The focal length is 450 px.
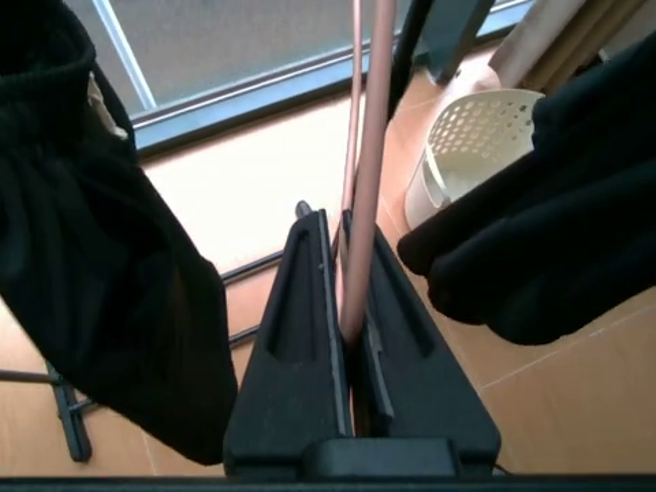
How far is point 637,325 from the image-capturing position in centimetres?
126.1

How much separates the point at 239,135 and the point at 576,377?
3.771 ft

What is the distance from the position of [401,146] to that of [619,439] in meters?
0.972

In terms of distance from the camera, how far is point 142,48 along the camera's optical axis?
3.420 ft

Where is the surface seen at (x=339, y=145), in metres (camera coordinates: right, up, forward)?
(0.035, 0.308, 1.367)

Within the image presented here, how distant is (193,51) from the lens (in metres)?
1.121

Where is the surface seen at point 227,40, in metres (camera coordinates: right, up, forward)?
(-0.262, 0.537, 1.144)

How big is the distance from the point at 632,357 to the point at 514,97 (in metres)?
0.764

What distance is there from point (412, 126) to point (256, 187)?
0.527 metres

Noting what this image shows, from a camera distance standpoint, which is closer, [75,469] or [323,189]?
[75,469]

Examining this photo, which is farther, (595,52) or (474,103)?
(595,52)

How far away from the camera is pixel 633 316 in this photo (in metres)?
1.270

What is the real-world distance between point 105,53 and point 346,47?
713 millimetres

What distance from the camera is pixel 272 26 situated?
1168mm

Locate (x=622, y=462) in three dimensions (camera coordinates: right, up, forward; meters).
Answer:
(0.734, -0.541, 1.142)

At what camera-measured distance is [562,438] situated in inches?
45.09

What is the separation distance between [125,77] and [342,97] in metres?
0.648

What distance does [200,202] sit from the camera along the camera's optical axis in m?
1.255

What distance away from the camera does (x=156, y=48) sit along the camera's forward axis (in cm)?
106.3

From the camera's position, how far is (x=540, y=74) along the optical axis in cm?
138.0
